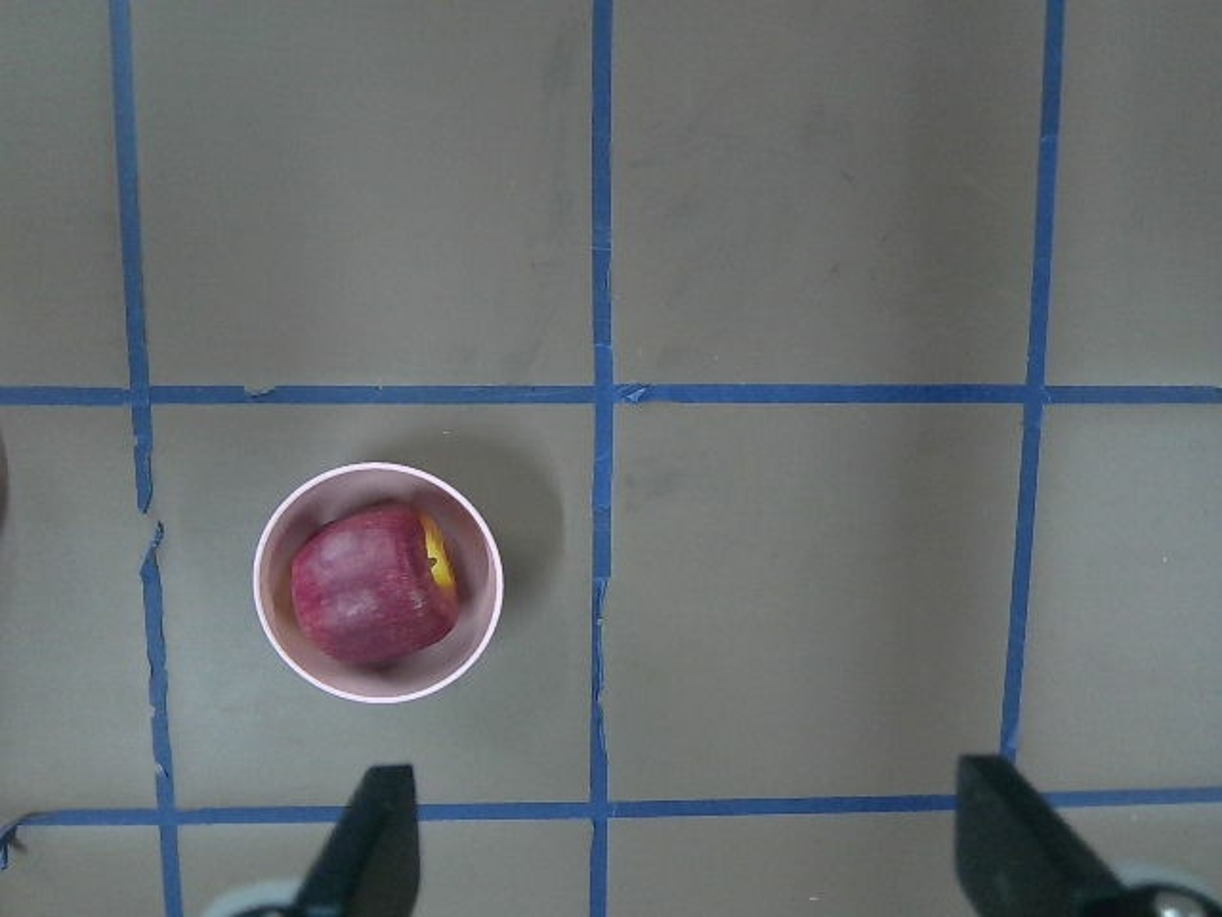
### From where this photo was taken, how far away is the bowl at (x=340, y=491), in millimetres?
About 461 mm.

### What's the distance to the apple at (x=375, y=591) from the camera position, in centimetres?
About 43 cm.

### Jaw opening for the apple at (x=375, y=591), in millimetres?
About 75 mm.

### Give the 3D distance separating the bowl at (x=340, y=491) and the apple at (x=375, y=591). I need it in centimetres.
About 6 cm.

